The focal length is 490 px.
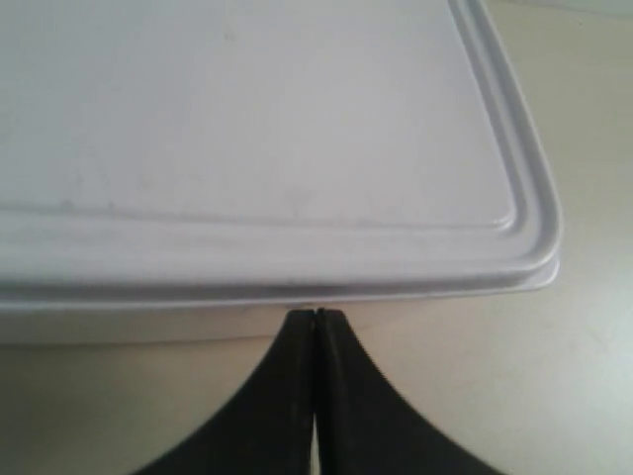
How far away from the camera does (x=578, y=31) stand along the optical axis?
0.33 m

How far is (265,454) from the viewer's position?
6.1 cm

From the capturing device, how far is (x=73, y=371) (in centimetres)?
12.9

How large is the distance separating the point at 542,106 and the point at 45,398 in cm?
26.9

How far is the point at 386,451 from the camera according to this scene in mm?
64

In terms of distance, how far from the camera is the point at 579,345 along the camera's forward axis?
204 millimetres

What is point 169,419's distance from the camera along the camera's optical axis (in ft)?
0.44

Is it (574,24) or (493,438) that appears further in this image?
(574,24)

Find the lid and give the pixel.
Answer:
[258,129]

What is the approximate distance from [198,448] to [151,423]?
3.10 inches

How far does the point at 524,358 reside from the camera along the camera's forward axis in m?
0.19

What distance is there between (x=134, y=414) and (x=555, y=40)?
31.9cm

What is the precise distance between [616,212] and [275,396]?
244mm

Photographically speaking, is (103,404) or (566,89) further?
(566,89)

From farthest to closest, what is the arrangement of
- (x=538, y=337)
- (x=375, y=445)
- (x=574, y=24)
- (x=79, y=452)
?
(x=574, y=24), (x=538, y=337), (x=79, y=452), (x=375, y=445)

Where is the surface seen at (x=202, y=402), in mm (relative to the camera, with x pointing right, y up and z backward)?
(-32, -53, -138)

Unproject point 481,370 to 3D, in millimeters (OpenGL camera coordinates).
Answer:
(61, -57, -180)

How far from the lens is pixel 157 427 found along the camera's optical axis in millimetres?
131
